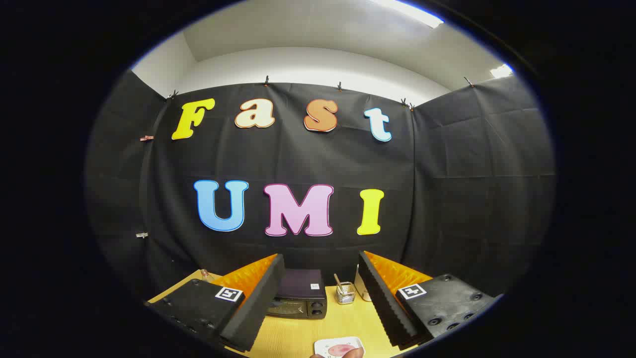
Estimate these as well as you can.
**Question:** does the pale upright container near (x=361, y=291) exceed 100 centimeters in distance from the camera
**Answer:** no

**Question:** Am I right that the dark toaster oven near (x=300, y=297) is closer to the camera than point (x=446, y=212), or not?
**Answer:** yes

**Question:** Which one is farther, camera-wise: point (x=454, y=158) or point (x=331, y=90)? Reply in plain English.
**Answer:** That would be point (x=331, y=90).

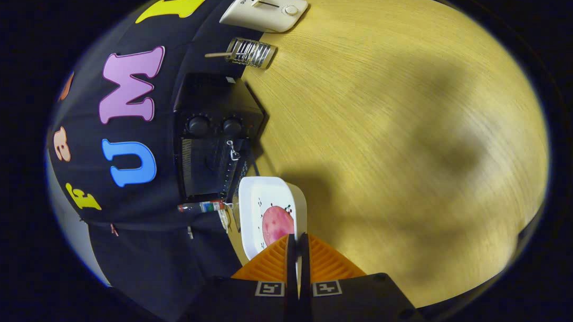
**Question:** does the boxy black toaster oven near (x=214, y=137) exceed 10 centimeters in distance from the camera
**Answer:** yes

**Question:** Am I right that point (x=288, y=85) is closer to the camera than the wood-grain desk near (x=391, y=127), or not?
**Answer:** no

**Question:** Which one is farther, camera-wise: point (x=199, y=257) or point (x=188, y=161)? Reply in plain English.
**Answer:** That would be point (x=199, y=257).

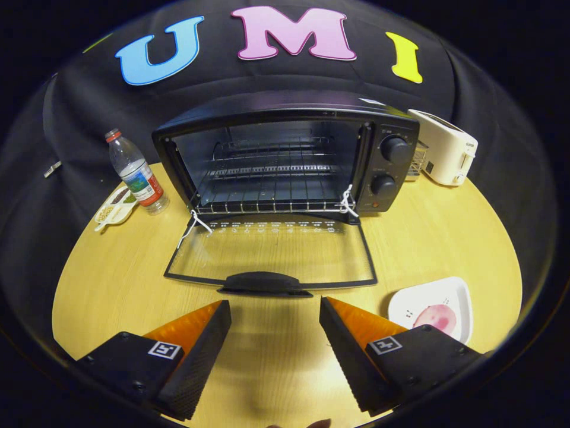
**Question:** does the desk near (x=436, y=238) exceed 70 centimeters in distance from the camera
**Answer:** no

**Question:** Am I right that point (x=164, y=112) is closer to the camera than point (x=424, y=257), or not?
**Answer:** no

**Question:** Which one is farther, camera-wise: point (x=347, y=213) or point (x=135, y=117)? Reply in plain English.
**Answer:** That would be point (x=135, y=117).

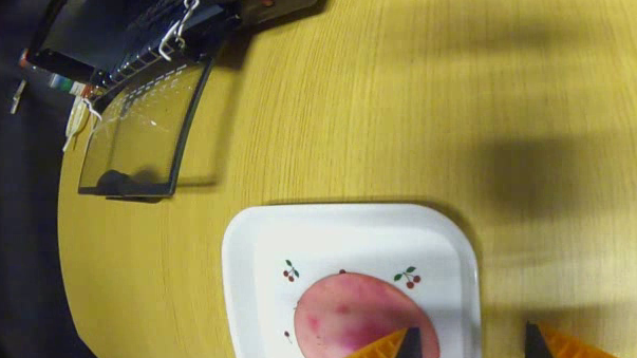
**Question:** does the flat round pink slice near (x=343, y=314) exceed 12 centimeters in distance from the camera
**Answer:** yes

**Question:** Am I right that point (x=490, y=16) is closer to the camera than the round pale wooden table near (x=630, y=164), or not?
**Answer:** no

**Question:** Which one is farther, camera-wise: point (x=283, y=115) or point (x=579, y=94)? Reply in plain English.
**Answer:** That would be point (x=283, y=115).

